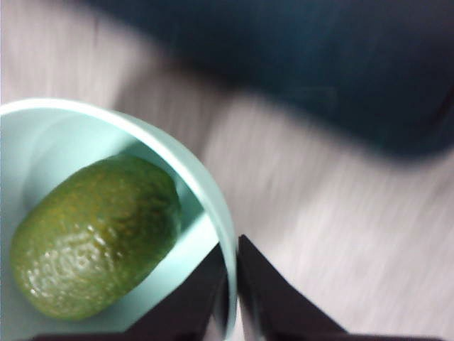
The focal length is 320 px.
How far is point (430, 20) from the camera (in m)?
0.14
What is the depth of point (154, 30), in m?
0.16
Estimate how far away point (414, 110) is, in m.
0.15
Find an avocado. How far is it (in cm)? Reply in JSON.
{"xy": [92, 234], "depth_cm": 11.1}
